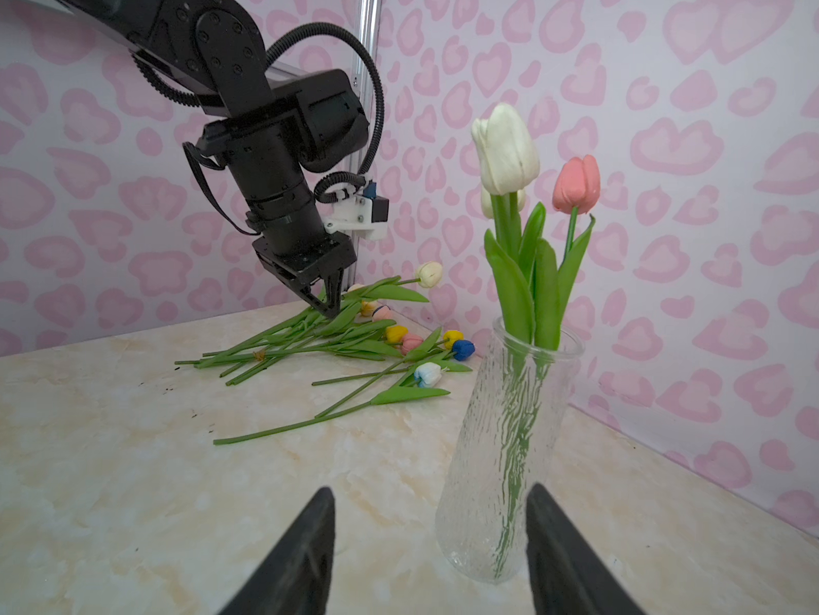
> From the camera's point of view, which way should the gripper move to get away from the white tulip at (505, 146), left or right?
left
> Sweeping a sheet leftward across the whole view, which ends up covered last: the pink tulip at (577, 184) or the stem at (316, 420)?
the stem
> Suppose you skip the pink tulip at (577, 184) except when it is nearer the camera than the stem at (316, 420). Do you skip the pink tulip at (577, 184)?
no
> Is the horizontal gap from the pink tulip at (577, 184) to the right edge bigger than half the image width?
no
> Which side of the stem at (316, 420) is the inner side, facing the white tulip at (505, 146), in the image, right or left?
right
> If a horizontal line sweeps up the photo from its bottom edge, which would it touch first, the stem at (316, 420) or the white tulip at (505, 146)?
the stem
